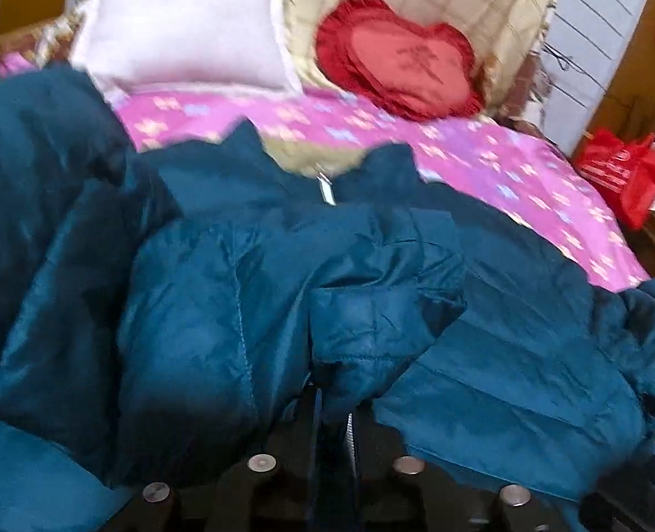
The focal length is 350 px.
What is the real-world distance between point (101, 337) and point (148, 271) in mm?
30

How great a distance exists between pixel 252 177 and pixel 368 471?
0.221 meters

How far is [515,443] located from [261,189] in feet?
0.756

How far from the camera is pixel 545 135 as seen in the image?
95.3 cm

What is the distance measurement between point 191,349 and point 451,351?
14.6cm

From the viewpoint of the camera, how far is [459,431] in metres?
0.148

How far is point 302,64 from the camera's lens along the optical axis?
69.4 cm

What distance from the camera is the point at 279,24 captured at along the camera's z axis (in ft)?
1.782

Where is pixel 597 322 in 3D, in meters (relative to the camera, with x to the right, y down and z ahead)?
(0.236, 0.041, 0.231)

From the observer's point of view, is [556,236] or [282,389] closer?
[282,389]

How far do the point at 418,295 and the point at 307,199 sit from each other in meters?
0.164

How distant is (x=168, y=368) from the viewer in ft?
0.324

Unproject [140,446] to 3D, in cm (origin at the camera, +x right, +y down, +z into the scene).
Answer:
(-6.3, 5.8, 9.1)

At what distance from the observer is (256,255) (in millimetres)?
117

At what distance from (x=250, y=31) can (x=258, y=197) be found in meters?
0.459

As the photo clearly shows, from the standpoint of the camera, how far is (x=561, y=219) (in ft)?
1.572

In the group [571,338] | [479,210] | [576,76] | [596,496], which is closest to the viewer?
[596,496]

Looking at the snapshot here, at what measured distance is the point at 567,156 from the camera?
102.5cm

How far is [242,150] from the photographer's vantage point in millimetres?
269

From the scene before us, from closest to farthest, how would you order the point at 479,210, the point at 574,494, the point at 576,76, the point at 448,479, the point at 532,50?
the point at 448,479
the point at 574,494
the point at 479,210
the point at 532,50
the point at 576,76

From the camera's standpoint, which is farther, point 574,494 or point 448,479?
point 574,494

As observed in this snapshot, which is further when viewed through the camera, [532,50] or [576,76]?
[576,76]

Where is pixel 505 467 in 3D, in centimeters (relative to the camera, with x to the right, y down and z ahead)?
(8.9, 9.8, 13.3)
